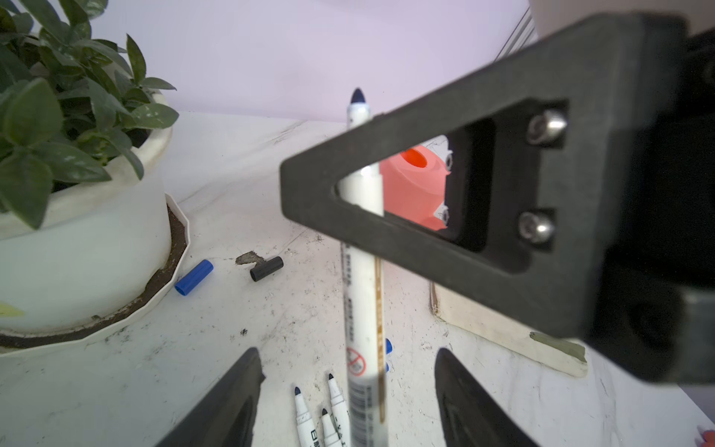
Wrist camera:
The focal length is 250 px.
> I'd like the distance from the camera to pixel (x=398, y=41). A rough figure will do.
~47 cm
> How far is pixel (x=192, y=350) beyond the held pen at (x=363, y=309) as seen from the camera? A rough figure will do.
~14 cm
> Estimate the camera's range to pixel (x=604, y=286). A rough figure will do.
~5 cm
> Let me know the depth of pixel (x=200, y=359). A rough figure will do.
~21 cm
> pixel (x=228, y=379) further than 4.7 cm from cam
yep
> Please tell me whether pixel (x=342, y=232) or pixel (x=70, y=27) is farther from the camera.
pixel (x=70, y=27)
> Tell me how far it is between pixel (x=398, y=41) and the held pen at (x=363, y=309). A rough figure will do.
~53 cm
